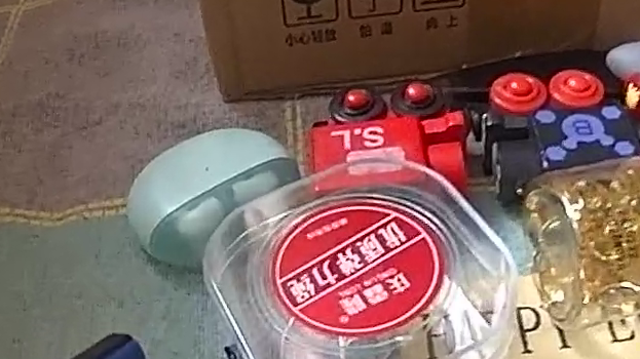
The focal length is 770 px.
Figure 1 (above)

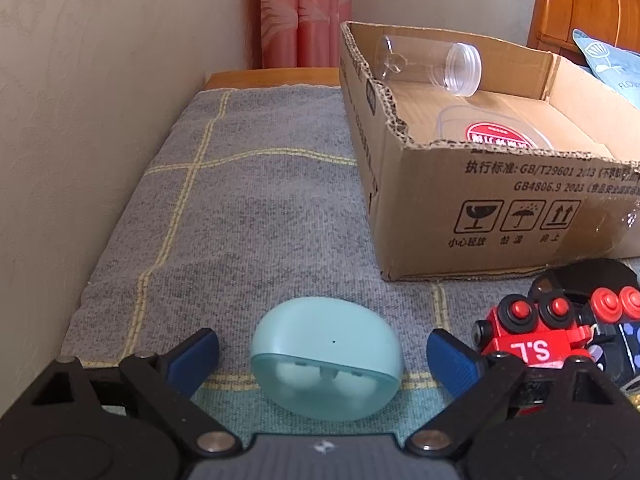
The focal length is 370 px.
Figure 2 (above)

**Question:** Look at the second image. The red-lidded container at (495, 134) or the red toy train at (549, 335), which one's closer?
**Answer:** The red toy train, I think.

